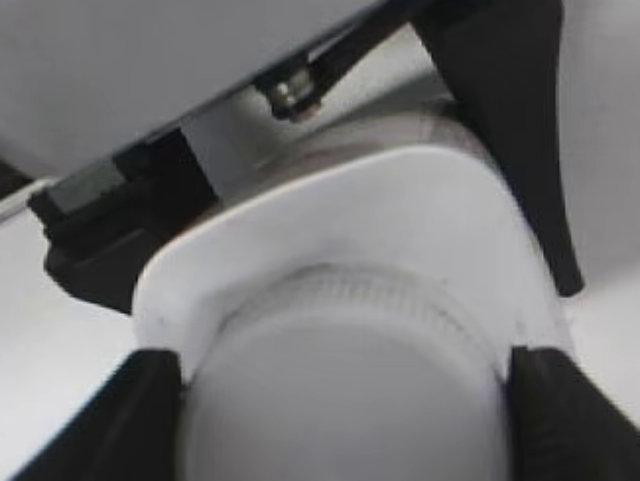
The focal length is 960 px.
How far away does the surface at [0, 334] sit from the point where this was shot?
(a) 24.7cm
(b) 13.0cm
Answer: (a)
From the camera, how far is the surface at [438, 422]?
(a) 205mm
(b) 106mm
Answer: (b)
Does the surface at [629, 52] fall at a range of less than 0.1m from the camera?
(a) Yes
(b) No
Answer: (b)
